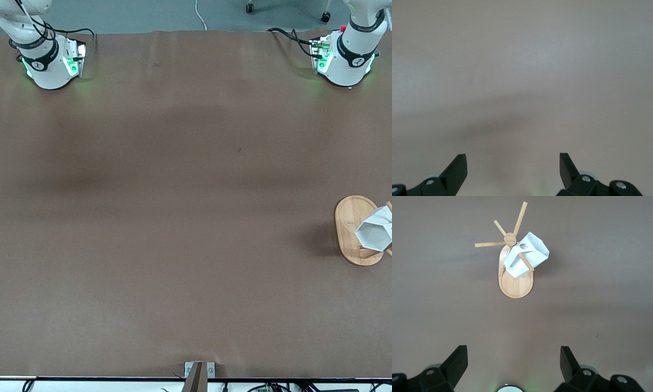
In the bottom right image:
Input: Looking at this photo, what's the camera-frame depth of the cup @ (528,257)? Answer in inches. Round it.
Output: Looks like 15 in.
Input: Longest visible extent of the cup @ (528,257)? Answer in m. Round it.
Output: 0.12 m, roughly.
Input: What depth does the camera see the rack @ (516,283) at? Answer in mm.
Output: Maybe 637 mm.
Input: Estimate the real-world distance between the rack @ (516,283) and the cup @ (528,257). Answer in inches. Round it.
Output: My estimate is 10 in.
